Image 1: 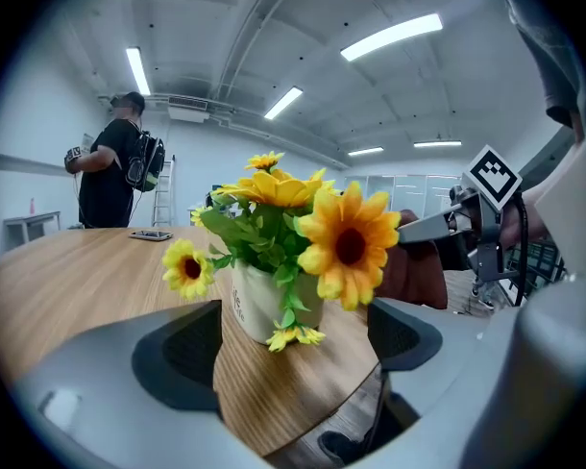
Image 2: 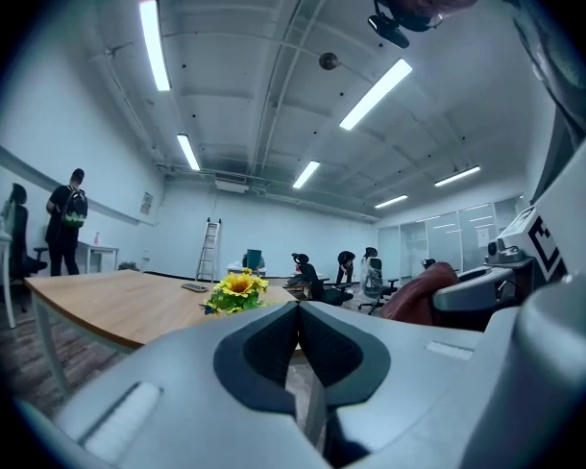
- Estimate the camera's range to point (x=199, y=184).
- 4.10 m.
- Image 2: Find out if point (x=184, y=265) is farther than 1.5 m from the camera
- Yes.
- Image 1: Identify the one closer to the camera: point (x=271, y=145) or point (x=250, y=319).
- Point (x=250, y=319).
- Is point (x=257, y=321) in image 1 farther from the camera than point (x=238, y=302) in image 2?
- No.
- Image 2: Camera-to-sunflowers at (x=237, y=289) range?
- 0.39 m.
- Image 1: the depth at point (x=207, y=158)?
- 3.25 m.
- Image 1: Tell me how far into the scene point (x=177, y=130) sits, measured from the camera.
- 2.64 m.
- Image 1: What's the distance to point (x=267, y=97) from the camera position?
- 2.83 m.
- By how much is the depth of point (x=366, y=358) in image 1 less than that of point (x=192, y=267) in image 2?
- 3.58 m.
